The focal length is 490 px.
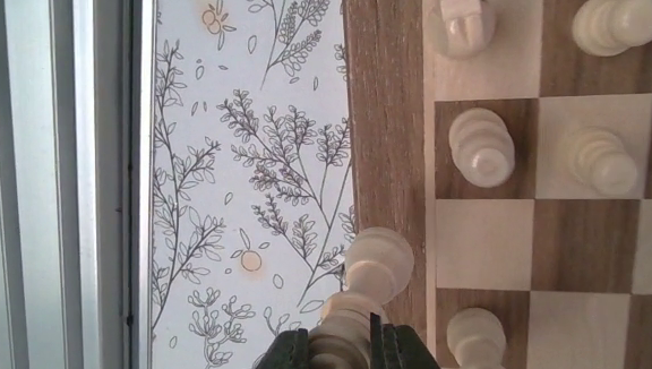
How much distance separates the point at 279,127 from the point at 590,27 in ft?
0.352

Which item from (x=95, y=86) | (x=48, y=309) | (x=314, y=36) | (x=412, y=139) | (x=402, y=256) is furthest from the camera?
(x=48, y=309)

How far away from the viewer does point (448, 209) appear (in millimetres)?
153

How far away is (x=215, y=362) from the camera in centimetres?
21.9

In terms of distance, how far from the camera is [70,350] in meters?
0.232

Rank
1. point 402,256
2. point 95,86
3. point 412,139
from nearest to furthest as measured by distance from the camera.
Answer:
point 402,256
point 412,139
point 95,86

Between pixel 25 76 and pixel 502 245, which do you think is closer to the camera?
pixel 502 245

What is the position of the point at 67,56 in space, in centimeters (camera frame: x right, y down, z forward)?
(-10.2, -5.1, 19.2)

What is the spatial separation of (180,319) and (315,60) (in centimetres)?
12.8

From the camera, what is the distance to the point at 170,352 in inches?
8.82

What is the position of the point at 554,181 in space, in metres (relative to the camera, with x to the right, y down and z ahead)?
(0.068, -0.001, 0.143)

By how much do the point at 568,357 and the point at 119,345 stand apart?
0.198 meters

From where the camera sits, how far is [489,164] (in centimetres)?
10.6

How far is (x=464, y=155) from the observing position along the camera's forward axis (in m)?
0.111

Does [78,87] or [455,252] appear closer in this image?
[455,252]

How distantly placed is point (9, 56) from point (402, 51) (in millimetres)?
159

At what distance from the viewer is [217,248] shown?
0.204m

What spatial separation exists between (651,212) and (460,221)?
0.055 m

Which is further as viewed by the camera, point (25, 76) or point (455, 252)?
point (25, 76)

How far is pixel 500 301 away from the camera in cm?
15.7

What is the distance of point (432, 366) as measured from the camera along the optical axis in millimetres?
70

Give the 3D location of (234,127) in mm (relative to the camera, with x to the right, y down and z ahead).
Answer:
(-35, -22, 188)

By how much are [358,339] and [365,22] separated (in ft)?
0.315
